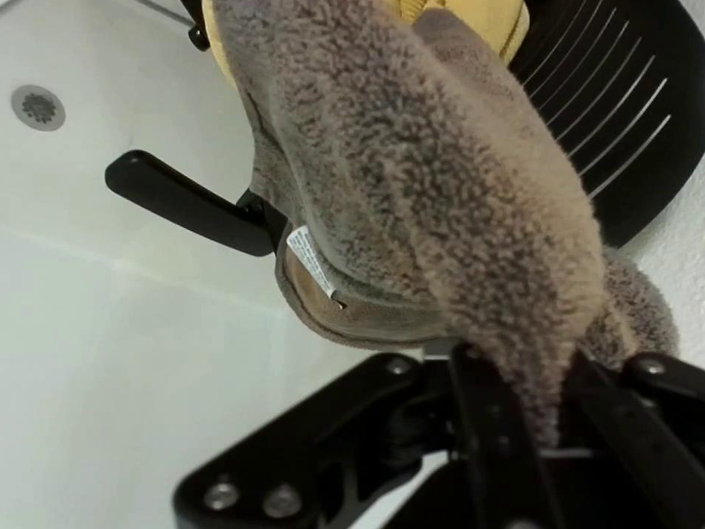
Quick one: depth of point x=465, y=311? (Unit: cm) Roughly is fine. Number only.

12

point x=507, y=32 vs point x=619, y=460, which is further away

point x=507, y=32

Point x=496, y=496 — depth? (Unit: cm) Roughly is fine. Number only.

7

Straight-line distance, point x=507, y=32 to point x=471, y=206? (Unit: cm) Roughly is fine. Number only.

57

